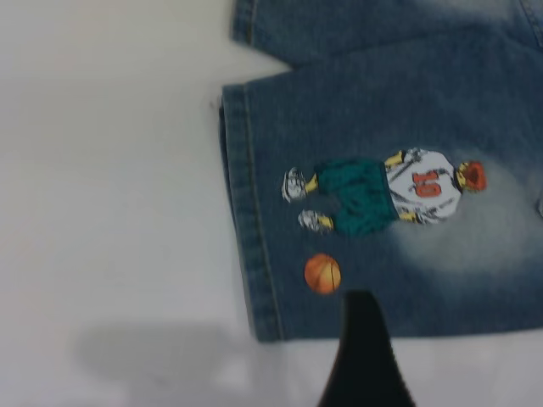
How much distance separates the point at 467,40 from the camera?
0.41 metres

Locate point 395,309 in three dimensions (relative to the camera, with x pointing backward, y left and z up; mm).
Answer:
(-352, -80, -68)

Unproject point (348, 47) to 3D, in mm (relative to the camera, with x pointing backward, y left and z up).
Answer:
(-388, -53, 121)

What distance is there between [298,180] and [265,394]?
0.14m

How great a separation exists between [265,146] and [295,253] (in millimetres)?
79

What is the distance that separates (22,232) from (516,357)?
341mm

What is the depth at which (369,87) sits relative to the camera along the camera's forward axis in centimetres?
38.2

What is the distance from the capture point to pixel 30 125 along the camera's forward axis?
1.157ft

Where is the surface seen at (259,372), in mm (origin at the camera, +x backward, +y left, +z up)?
(-332, 12, -104)

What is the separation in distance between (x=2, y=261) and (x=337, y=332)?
0.707 feet

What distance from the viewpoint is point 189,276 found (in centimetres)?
34.3

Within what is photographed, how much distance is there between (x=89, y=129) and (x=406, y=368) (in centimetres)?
27.0

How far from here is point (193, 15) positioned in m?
0.39

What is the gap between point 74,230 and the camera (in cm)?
33.8

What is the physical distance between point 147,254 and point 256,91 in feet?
0.45

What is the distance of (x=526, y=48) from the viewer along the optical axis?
412mm

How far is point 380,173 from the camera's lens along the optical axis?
36.8 cm

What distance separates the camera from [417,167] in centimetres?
37.4
